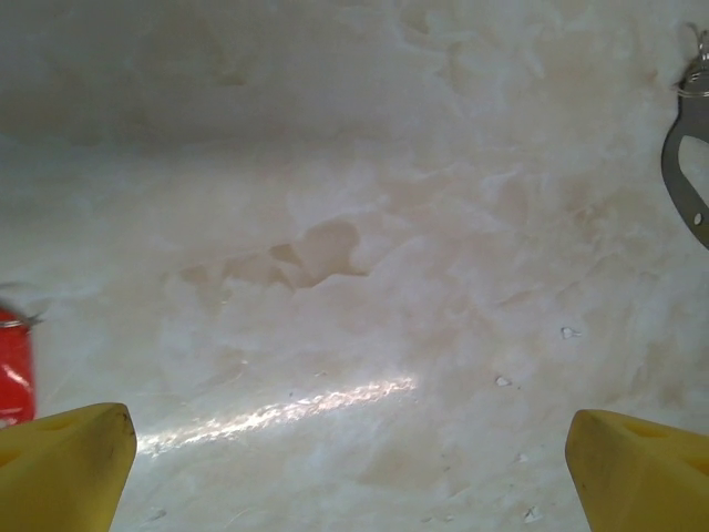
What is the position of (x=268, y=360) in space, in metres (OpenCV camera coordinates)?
(-0.034, 0.039, 0.188)

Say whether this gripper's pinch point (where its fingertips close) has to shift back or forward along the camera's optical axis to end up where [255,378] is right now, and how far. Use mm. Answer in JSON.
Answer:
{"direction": "forward", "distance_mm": 93}

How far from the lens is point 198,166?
166 millimetres

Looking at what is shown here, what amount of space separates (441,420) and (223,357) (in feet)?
0.392

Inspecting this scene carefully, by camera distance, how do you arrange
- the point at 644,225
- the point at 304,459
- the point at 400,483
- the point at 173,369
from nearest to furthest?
the point at 173,369 → the point at 304,459 → the point at 400,483 → the point at 644,225

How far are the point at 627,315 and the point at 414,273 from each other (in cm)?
15.9

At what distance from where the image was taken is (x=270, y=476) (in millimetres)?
196

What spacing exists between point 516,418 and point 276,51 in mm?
226

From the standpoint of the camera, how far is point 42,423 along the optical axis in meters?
0.081

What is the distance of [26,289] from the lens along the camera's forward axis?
15.1 cm

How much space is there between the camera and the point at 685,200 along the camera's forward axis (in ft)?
0.904

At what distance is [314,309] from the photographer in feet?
0.630

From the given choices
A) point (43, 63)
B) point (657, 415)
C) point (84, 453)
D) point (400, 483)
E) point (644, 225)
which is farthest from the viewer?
point (657, 415)

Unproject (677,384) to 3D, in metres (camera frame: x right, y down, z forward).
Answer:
(0.232, 0.080, 0.302)

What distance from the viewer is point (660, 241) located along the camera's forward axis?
27.3cm

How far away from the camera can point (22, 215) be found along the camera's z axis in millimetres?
147

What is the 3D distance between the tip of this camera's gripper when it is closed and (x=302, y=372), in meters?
0.104

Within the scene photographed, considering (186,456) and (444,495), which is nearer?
(186,456)

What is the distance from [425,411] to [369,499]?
52 mm

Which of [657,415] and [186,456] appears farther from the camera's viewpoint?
[657,415]

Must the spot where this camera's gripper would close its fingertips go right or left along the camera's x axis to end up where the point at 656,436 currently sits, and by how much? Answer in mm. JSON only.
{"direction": "right", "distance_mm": 55}

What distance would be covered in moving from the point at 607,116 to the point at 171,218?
23.4 centimetres

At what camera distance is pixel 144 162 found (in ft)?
0.521

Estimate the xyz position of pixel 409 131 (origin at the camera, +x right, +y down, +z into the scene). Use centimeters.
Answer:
(2.8, -6.2, 19.6)

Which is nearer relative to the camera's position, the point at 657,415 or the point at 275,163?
the point at 275,163

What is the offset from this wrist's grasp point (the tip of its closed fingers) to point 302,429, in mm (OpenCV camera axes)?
(-21, 39, 105)

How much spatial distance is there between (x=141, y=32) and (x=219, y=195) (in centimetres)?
6.2
